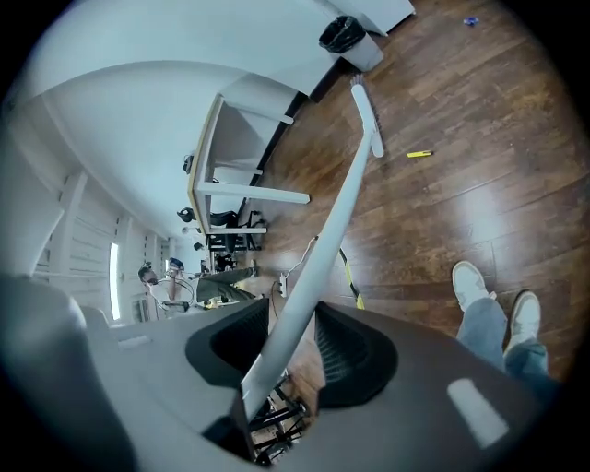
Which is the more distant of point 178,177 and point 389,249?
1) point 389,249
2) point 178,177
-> 2) point 178,177
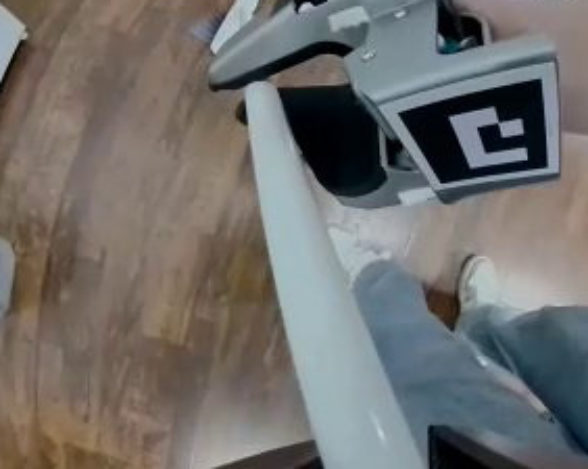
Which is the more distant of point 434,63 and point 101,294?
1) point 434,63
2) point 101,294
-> 2) point 101,294
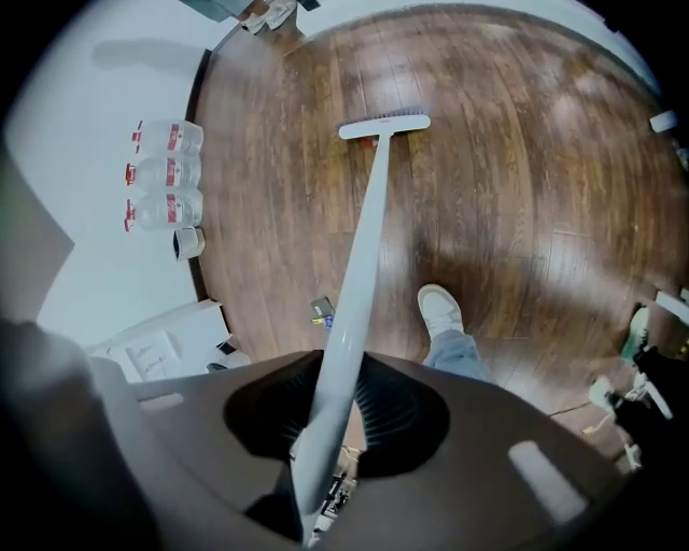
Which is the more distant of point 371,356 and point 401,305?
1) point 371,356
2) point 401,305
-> 2) point 401,305
